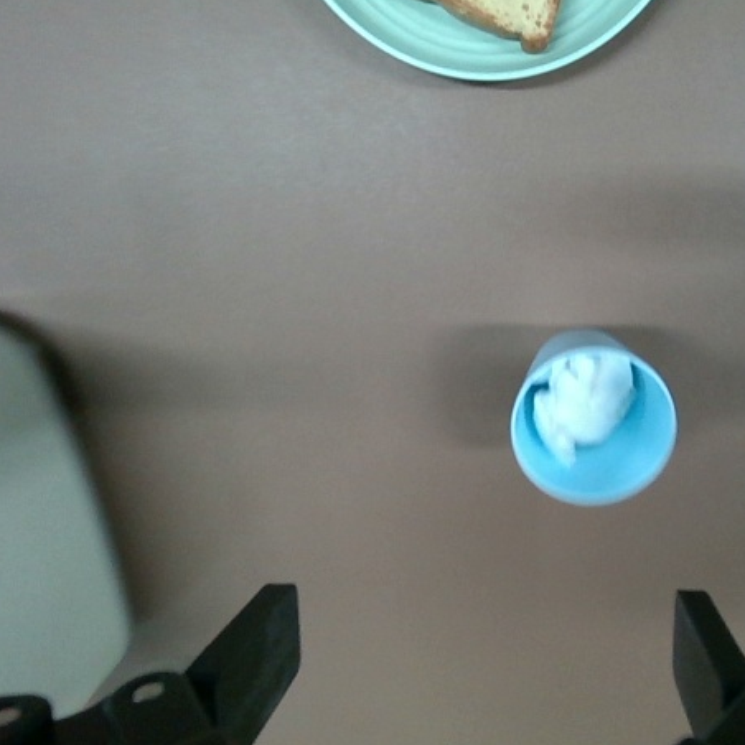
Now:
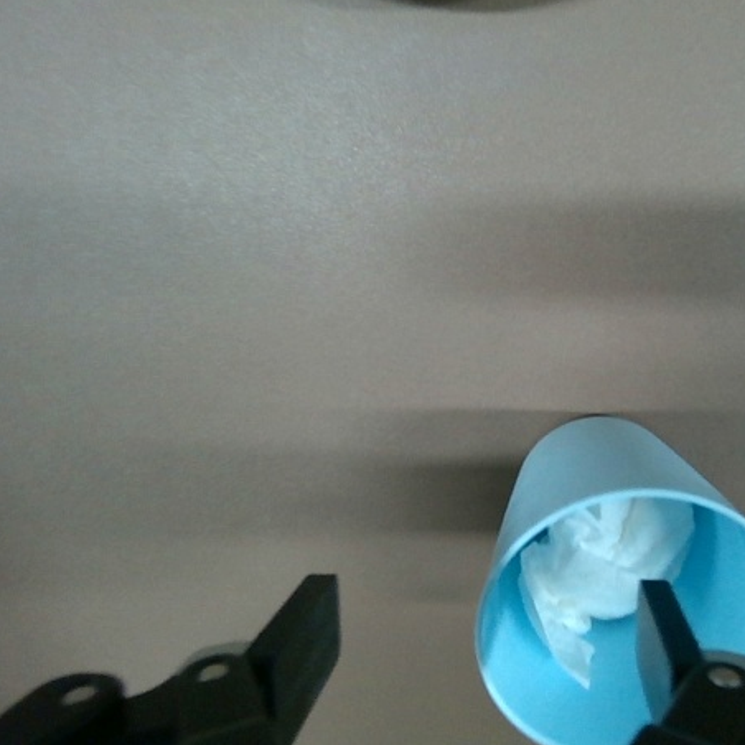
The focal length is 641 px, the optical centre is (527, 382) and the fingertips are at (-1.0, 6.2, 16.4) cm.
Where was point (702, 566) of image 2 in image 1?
[638, 409]
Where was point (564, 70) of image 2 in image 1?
[560, 120]
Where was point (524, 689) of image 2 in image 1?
[540, 467]
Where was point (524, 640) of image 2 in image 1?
[537, 446]
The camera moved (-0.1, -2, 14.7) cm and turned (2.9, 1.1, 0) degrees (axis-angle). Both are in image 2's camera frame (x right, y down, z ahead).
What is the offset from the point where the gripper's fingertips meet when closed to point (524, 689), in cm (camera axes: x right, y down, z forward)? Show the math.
Match in image 1: (540, 467)
Lens distortion: small
Corrected for the turn = (540, 467) rotated by (-2.9, -1.1, 0) degrees = (528, 500)
Shift in y = 500 − 689 = -189 px
Pixels from centre = 500 − 382 = 118 px
Depth = (focal length × move down − pixels from centre × move ahead) / shift = (641 × (-2) − 118 × 14.7) / (-189) = (-1282 − 1734.6) / (-189) = -3016.6 / (-189) = 16.0 cm
Right of the camera = (x − centre x) × depth / focal length = (524 − 527) × 16.0 / 641 = -0.1 cm
Down from the camera = (y − centre y) × depth / focal length = (689 − 382) × 16.0 / 641 = 7.7 cm
Offset = (right, down, depth) − fingertips = (-0.1, 7.7, 16.0) − (-1.0, 6.2, 16.4) = (0.9, 1.5, -0.4) cm
Would closing now pinch that exact spot? maybe
